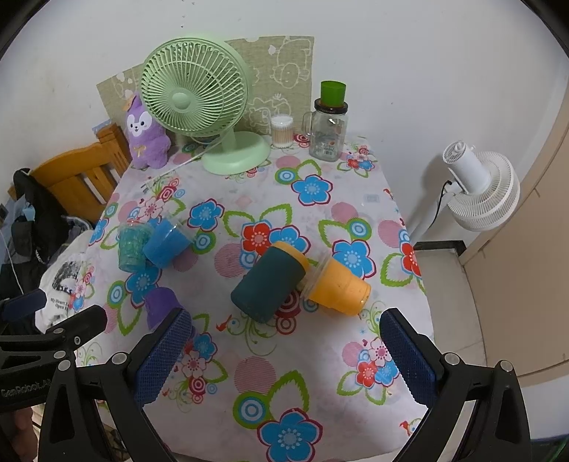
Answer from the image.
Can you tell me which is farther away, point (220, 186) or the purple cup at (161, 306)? That's point (220, 186).
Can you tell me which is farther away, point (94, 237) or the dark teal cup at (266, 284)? That's point (94, 237).
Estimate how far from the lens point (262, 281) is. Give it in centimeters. Around 29.2 cm.
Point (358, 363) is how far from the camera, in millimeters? About 268 mm.
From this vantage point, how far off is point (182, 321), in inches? About 3.9 in from the camera.
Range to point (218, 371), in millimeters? The depth is 266 mm.
